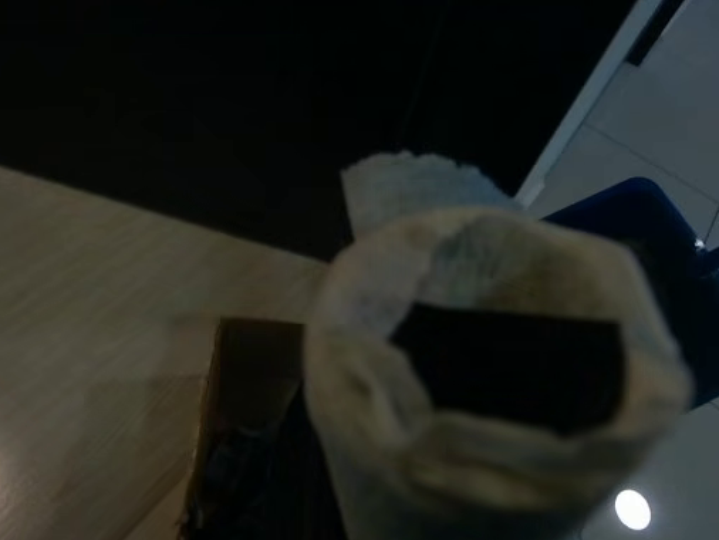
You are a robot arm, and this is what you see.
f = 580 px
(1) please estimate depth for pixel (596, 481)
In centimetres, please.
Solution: around 7 centimetres
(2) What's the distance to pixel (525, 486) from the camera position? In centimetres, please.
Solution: around 7 centimetres
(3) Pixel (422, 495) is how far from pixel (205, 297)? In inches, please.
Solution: around 33 inches
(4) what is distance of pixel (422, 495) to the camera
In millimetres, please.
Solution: around 70 millimetres
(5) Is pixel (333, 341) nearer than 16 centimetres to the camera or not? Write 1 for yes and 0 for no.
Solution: 1
